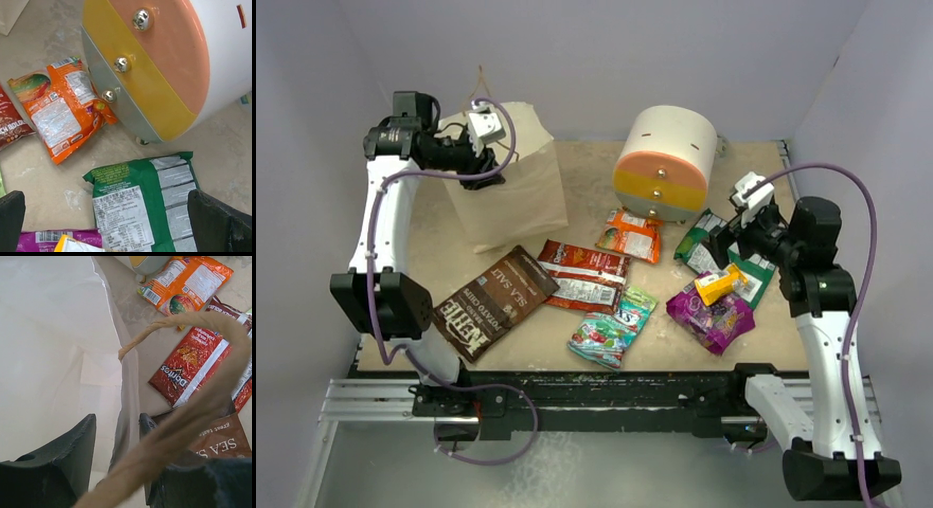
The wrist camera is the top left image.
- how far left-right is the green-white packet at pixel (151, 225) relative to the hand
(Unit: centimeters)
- 6.7 centimeters right to line up with the green-white packet at pixel (151, 225).
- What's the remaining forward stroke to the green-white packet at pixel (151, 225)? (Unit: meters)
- Estimated 0.108 meters.
